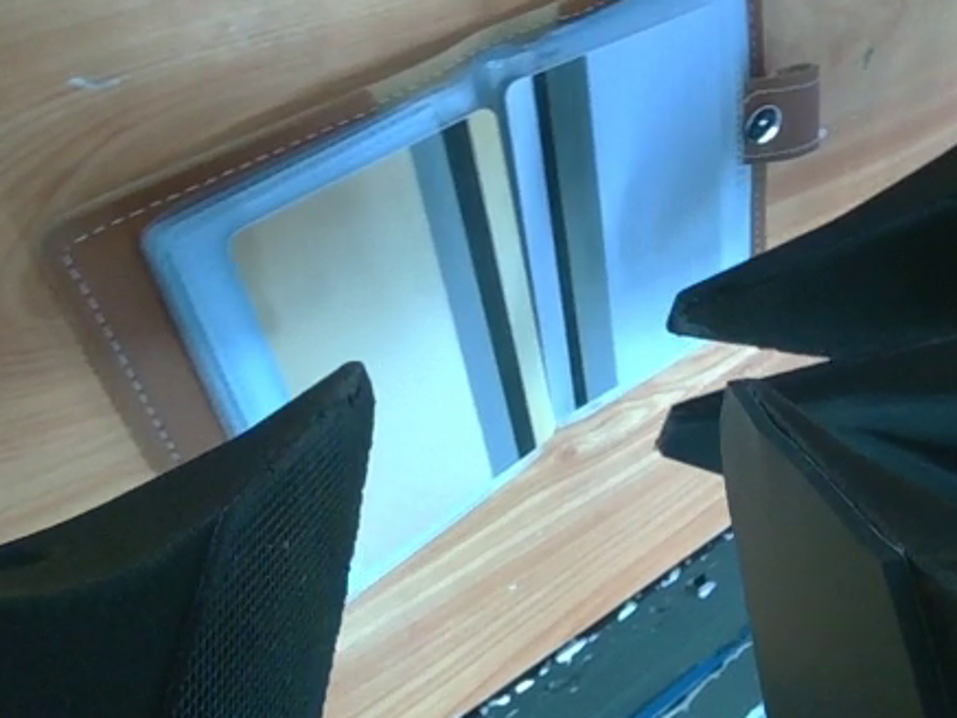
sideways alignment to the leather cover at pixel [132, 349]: 7.0 cm to the left
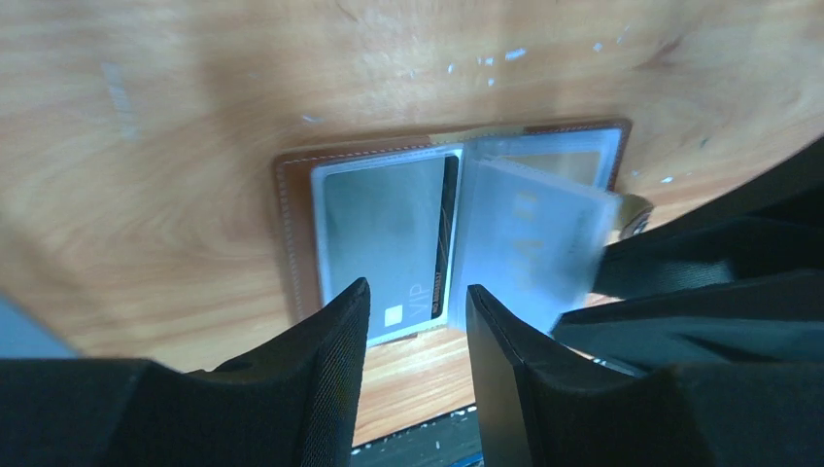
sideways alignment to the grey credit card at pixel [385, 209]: 1.3 cm to the left
